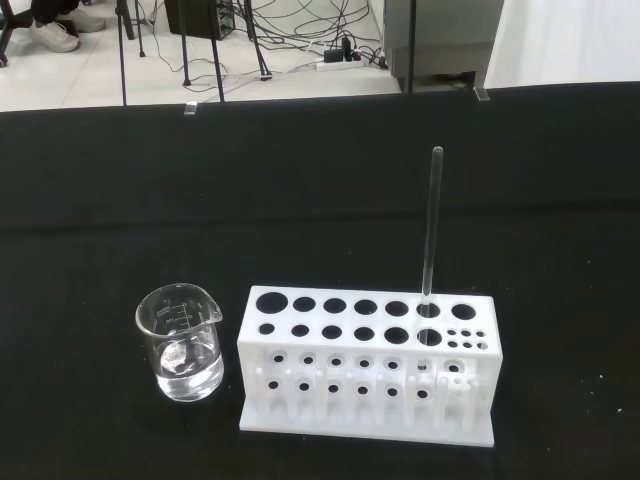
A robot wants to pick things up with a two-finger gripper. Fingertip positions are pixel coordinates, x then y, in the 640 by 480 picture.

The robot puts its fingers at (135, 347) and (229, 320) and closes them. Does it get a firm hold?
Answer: Yes

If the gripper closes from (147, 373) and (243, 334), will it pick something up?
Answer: No

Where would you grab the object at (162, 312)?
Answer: [[131, 344], [228, 316]]

